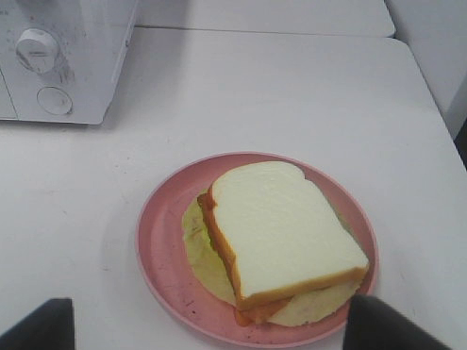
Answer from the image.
distance, fingertips to the sandwich (inches) ... 9.9
the pink plate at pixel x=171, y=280 lateral offset from jaws (inches) ... left: 1.1
lateral correction for the white microwave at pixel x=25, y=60 ... left
